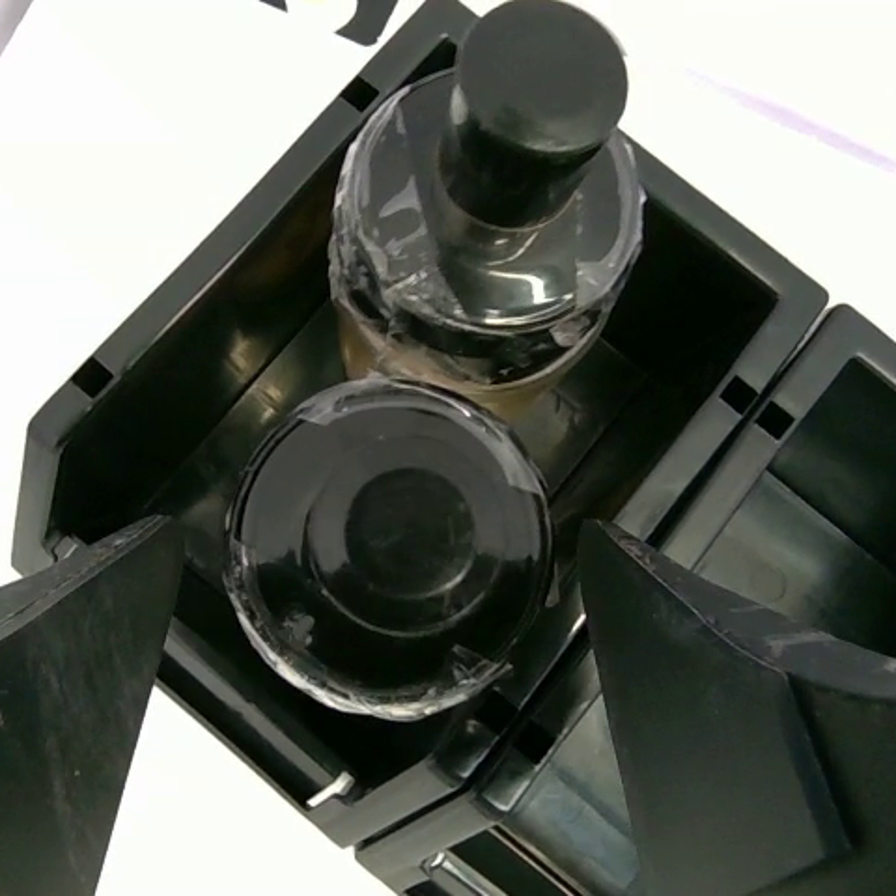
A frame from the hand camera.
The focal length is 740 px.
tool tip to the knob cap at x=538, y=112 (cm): 8
